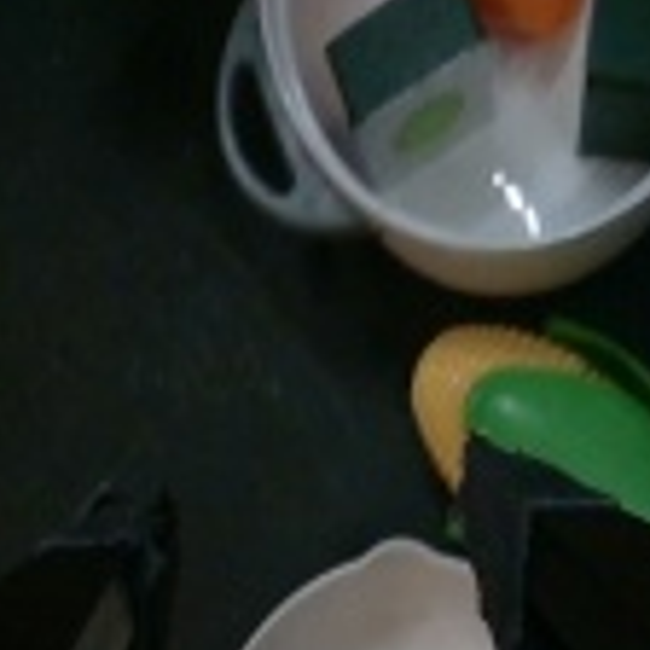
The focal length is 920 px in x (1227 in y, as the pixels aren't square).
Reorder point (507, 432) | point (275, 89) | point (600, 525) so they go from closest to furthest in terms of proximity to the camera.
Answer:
point (600, 525) < point (507, 432) < point (275, 89)

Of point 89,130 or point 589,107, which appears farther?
point 89,130

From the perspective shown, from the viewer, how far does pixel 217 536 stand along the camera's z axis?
261 mm

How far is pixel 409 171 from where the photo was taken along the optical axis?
0.257 meters

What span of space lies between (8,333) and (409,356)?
0.130 metres

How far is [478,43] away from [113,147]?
12.5 centimetres

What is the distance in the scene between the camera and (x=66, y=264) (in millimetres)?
290

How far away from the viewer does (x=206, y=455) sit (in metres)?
0.266

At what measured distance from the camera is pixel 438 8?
0.231 m

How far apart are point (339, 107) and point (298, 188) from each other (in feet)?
0.091

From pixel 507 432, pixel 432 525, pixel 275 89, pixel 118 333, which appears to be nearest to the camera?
pixel 507 432

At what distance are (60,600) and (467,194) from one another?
7.12 inches

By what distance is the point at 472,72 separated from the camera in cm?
23.8

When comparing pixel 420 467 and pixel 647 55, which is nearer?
pixel 647 55

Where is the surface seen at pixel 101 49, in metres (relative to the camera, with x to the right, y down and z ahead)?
(-0.074, -0.068, 0.303)

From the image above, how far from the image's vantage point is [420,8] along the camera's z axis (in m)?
0.232

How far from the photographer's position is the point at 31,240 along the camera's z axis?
0.968 ft

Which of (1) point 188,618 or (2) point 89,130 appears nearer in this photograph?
(1) point 188,618

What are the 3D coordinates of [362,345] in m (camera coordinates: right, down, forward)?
(0.010, 0.005, 0.262)

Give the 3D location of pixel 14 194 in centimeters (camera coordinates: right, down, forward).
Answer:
(-10.3, -3.2, 30.0)

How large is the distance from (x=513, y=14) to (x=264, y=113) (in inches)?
2.76

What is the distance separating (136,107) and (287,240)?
6.4 centimetres

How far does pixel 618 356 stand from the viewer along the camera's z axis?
212 mm
